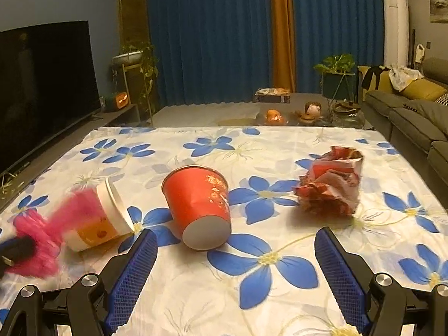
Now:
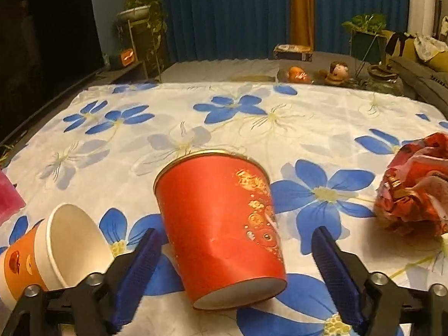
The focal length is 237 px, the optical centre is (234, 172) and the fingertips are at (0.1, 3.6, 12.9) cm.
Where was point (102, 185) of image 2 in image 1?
[122, 194]
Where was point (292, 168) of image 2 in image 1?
[246, 181]
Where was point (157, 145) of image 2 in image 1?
[158, 170]
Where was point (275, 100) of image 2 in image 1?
[242, 139]
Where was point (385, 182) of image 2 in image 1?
[301, 181]
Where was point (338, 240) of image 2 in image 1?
[269, 218]
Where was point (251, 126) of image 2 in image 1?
[222, 157]
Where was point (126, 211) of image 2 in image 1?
[140, 207]
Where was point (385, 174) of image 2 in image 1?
[302, 178]
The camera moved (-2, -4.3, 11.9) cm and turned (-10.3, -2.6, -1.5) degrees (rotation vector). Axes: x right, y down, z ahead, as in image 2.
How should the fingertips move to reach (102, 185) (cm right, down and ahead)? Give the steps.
In image 1: (122, 194)
Lens distortion: noticeable, but triangulation still works here
Without the rotation = (122, 194) rotated by (10.3, 2.6, 1.5) degrees = (135, 149)
Parallax in y = 149 − 185 = -36 px
Pixels from centre = 149 − 172 = -23 px
Depth = (focal length × move down − pixels from centre × move ahead) ÷ parallax = (237 × (-4.3) − (-23) × 11.9) ÷ (-36) = (-1019.1 − (-273.7)) ÷ (-36) = -745.4 ÷ (-36) = 20.7 cm
Right of the camera ≈ -13.1 cm
Down from the camera ≈ 1.3 cm
Offset = (right, down, depth) − fingertips = (-13.1, 1.3, 20.7) − (0.1, 3.6, 12.9) = (-13.2, -2.3, 7.8) cm
Would closing now pinch that exact spot? no
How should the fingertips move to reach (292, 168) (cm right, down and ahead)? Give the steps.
In image 1: (246, 181)
Lens distortion: small
Without the rotation = (246, 181) rotated by (10.3, 2.6, 1.5) degrees = (257, 139)
Parallax in x = 257 − 292 = -35 px
Pixels from centre = 257 − 234 = 23 px
Depth = (focal length × move right − pixels from centre × move ahead) ÷ parallax = (237 × (-2) − 23 × 11.9) ÷ (-35) = (-474 − 273.7) ÷ (-35) = -747.7 ÷ (-35) = 21.4 cm
Right of the camera = (x − centre x) × depth ÷ focal length = (292 − 234) × 21.4 ÷ 237 = 5.2 cm
Down from the camera = (y − centre y) × depth ÷ focal length = (168 − 172) × 21.4 ÷ 237 = -0.4 cm
Offset = (right, down, depth) − fingertips = (5.2, -0.4, 21.4) − (0.1, 3.6, 12.9) = (5.1, -4.0, 8.5) cm
Would closing now pinch that exact spot? no
